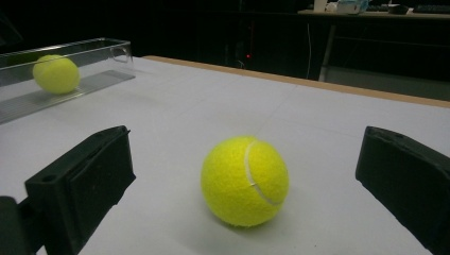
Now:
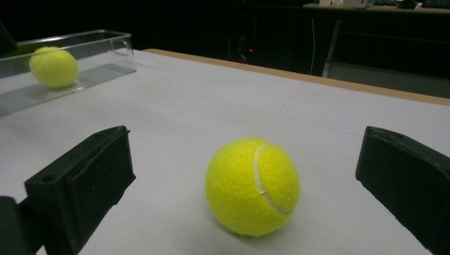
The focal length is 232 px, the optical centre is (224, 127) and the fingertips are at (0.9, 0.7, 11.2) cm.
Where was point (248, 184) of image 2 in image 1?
[239, 176]
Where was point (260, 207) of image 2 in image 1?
[251, 198]
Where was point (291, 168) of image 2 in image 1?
[279, 162]
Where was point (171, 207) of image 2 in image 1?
[169, 204]
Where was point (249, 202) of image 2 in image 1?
[241, 193]
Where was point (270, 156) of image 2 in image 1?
[259, 152]
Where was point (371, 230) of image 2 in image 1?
[360, 221]
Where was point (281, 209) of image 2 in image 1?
[271, 200]
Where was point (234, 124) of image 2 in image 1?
[229, 126]
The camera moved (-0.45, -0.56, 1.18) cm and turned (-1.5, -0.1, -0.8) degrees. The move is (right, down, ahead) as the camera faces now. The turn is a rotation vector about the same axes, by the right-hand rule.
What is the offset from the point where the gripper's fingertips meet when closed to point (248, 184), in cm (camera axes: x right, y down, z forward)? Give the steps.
In image 1: (239, 176)
Lens distortion: small
Corrected for the turn = (239, 176) rotated by (1.5, 0.1, 0.8) degrees = (239, 170)
Parallax in y = 170 - 184 = -14 px
Pixels from centre = 170 - 127 = 43 px
Depth = (focal length * move down - pixels from centre * move ahead) / parallax = (232 * (-0.56) - 43 * 1.18) / (-14) = (-129.92 - 50.74) / (-14) = -180.66 / (-14) = 12.9 cm
Right of the camera = (x - centre x) * depth / focal length = (248 - 224) * 12.9 / 232 = 1.3 cm
Down from the camera = (y - centre y) * depth / focal length = (184 - 127) * 12.9 / 232 = 3.2 cm
From the fingertips = (right, down, depth) - fingertips = (1.3, 3.2, 12.9) - (0.9, 0.7, 11.2) = (0.4, 2.5, 1.7) cm
If I closed now, would that point be between the fingertips? no
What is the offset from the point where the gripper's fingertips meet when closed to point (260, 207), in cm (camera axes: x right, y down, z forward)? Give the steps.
In image 1: (251, 198)
Lens distortion: small
Corrected for the turn = (251, 198) rotated by (1.5, 0.1, 0.8) degrees = (250, 192)
Parallax in y = 192 - 207 = -15 px
Pixels from centre = 192 - 127 = 65 px
Depth = (focal length * move down - pixels from centre * move ahead) / parallax = (232 * (-0.56) - 65 * 1.18) / (-15) = (-129.92 - 76.7) / (-15) = -206.62 / (-15) = 13.8 cm
Right of the camera = (x - centre x) * depth / focal length = (260 - 224) * 13.8 / 232 = 2.1 cm
Down from the camera = (y - centre y) * depth / focal length = (207 - 127) * 13.8 / 232 = 4.8 cm
From the fingertips = (right, down, depth) - fingertips = (2.1, 4.8, 13.8) - (0.9, 0.7, 11.2) = (1.2, 4.1, 2.6) cm
If I closed now, would that point be between the fingertips? no
